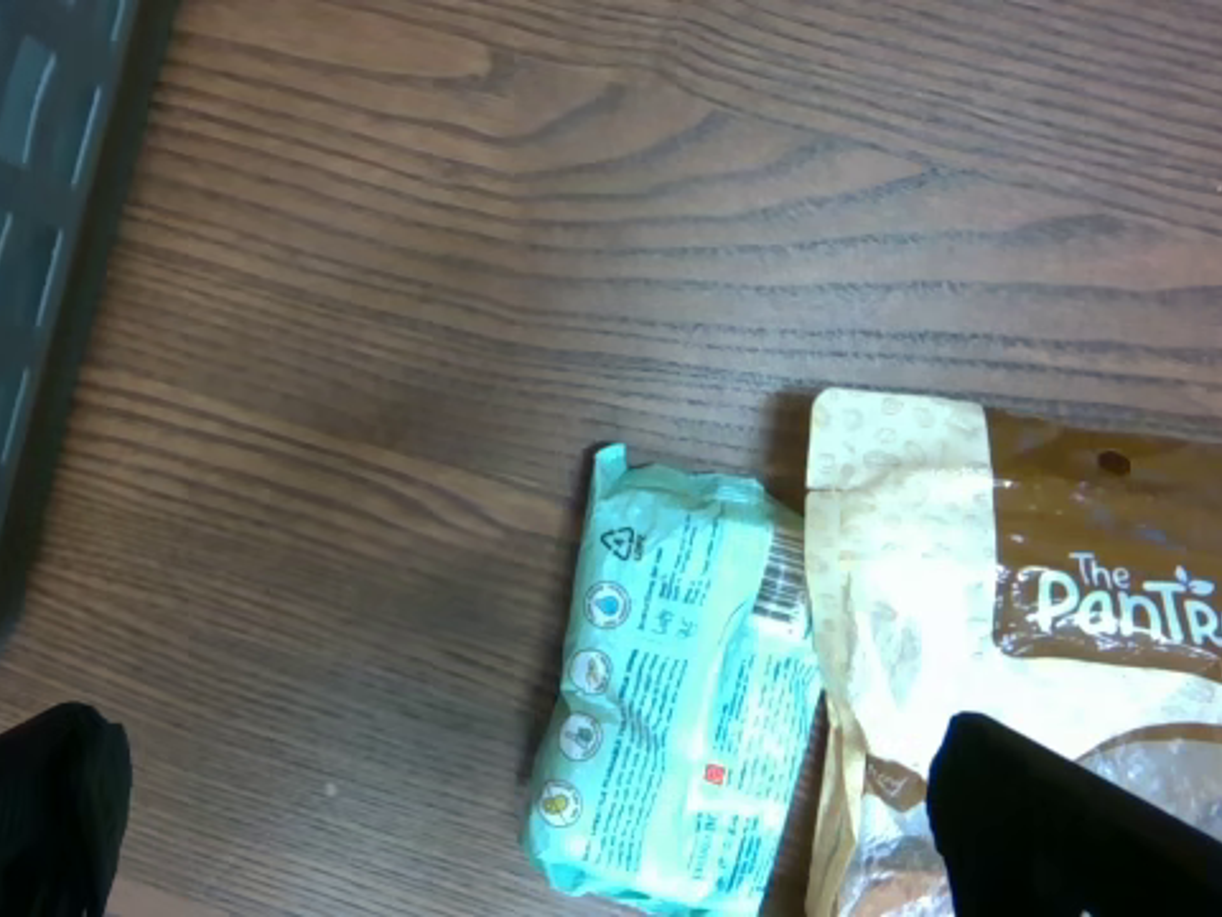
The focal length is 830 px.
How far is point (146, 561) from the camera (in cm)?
26.2
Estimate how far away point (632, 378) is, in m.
0.247
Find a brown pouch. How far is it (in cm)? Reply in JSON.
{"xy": [1070, 574], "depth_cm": 19.7}
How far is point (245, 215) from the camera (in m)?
0.251
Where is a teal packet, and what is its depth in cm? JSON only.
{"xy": [675, 742], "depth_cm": 22.6}
